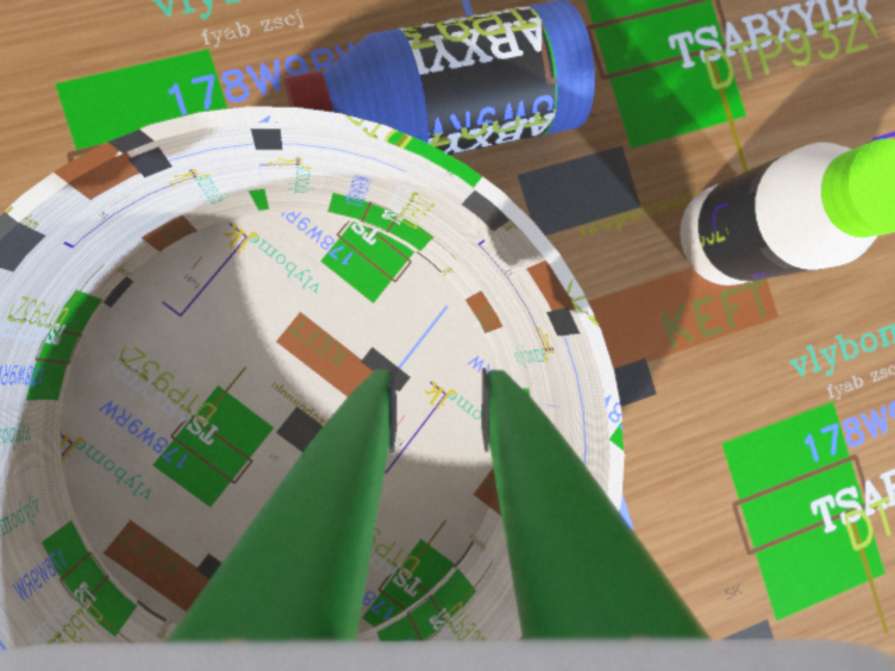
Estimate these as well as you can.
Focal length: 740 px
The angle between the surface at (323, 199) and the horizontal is 86°.
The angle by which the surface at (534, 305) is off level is 89°.
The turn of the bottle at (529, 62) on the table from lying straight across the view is 15°.
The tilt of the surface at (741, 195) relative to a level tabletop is 90°.
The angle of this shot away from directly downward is 11°.
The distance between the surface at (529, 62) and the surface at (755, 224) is 10.2 cm.
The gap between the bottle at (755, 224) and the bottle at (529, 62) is 6.3 cm.
